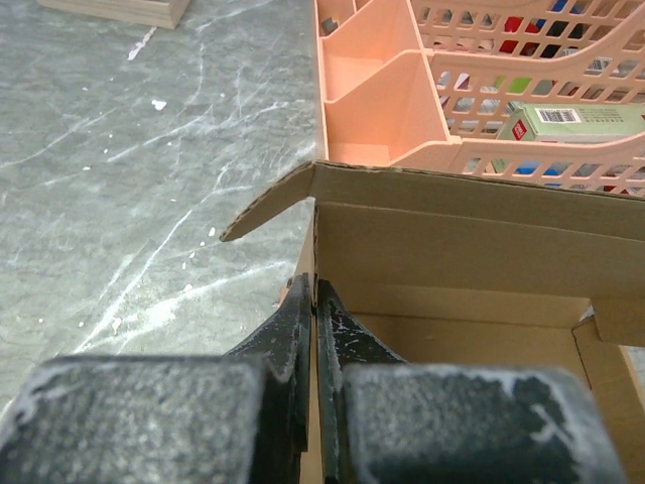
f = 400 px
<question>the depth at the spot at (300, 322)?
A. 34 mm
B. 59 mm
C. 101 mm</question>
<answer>C.</answer>
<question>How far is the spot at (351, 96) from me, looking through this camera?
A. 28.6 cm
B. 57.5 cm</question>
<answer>A.</answer>
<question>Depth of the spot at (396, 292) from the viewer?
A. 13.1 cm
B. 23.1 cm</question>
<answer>B.</answer>
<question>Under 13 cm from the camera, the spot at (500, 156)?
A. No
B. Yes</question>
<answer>A.</answer>
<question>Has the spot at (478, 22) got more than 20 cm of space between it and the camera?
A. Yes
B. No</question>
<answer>A.</answer>
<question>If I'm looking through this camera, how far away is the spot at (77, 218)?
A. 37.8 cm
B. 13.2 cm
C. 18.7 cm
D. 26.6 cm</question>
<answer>D.</answer>
